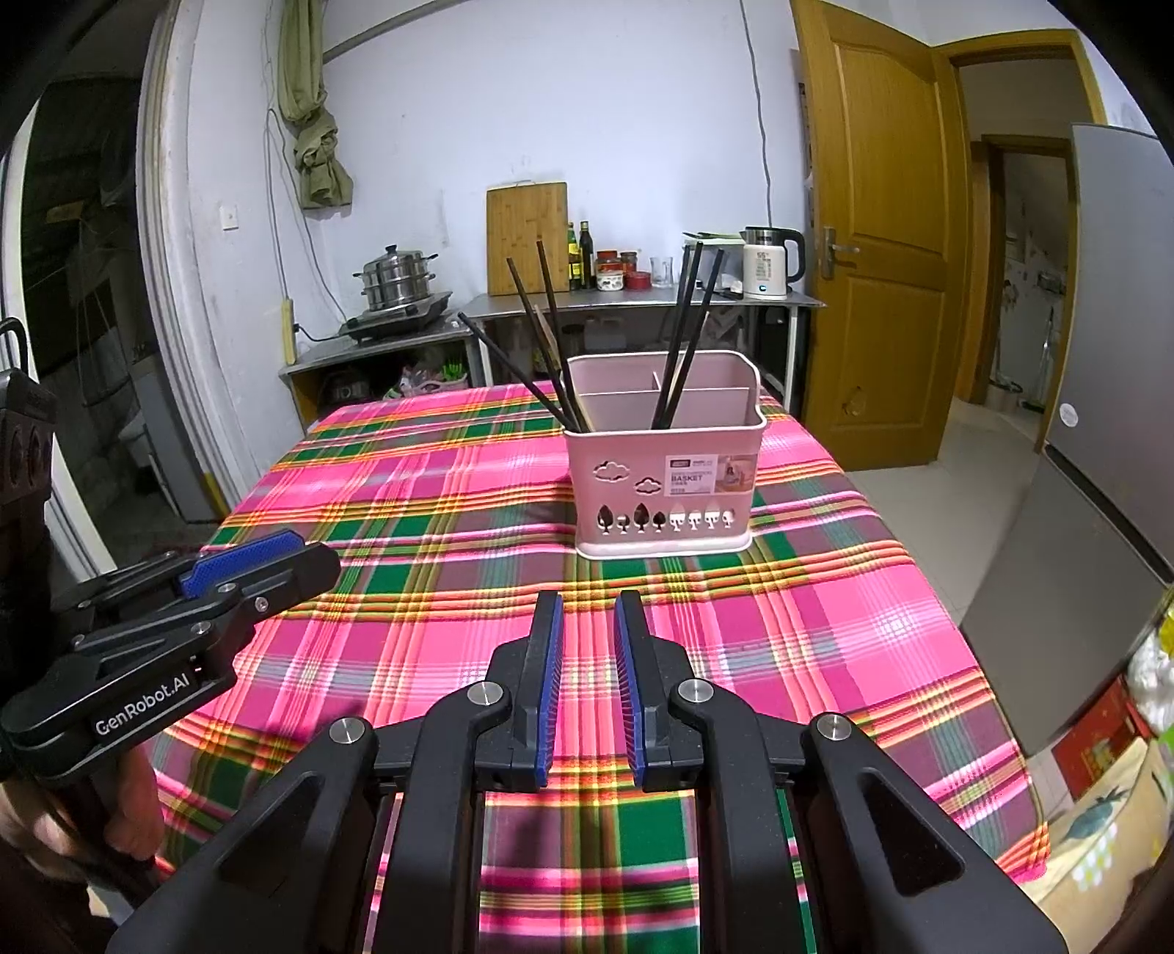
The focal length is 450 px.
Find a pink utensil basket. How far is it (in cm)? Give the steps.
Location: (674, 492)
Opposite edges: (569, 458), (760, 449)
Size in pixels = √((760 − 569)² + (458 − 449)²) = 191 px
Physical size ≈ 14.0 cm
Distance = focal length × physical size / size in pixels = 450 × 14.0 / 191 = 33.0 cm
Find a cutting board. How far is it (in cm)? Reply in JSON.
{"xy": [519, 213], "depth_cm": 146.6}
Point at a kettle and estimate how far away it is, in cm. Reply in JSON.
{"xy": [768, 276], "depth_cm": 120.7}
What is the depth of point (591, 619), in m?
0.312
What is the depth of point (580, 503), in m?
0.349
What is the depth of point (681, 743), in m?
0.070
